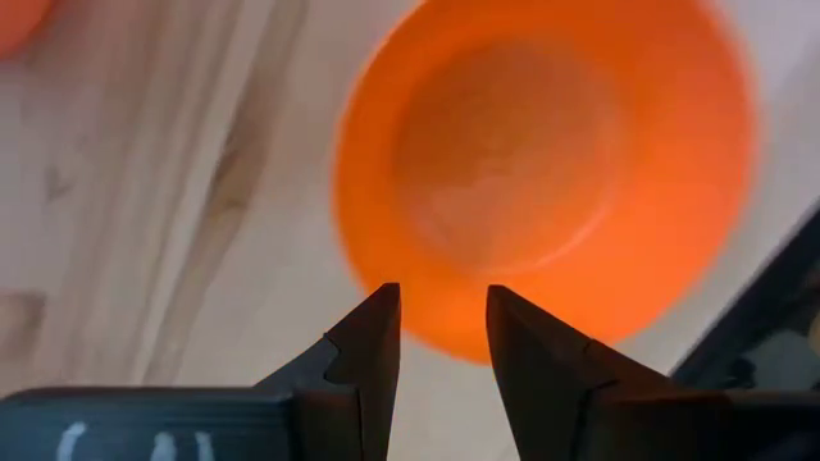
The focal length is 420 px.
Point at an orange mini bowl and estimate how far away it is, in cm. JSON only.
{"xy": [545, 160], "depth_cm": 16.1}
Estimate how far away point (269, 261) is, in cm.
17.2
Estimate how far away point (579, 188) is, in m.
0.166
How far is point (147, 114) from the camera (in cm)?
14.6
